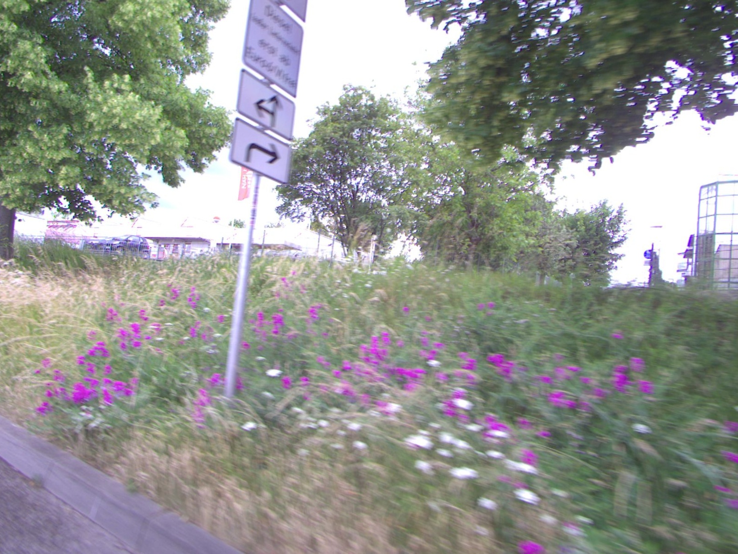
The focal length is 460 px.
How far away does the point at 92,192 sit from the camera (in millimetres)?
8502

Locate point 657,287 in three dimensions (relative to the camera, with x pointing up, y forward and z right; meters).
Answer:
(-0.13, 5.97, 3.67)

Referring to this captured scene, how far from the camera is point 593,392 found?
11.8ft

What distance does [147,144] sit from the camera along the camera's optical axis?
8.06 meters

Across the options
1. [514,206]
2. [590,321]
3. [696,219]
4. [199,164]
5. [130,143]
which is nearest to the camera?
[590,321]

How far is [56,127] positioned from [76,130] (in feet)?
1.13

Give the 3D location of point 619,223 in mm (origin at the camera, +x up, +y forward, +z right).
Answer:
(5041, 46012, 24590)

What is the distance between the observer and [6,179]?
7846 millimetres

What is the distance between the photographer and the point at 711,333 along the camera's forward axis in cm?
510

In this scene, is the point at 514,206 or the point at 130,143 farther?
the point at 514,206

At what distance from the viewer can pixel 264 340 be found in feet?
14.3

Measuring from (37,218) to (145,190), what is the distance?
190 centimetres

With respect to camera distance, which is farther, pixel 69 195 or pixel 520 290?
pixel 69 195

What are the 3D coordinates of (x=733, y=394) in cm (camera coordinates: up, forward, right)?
(-95, 392, 305)

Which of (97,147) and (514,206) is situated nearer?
(97,147)

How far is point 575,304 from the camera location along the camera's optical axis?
640 cm

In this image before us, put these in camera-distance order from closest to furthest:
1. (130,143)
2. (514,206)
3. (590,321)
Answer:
(590,321), (130,143), (514,206)

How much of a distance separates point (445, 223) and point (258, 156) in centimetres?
1615

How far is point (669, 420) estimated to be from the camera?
3.84 m

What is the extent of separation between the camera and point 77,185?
8.08m

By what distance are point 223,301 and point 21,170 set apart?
4.74 metres

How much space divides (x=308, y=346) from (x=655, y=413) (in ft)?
9.68

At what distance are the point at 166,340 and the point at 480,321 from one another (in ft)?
11.8
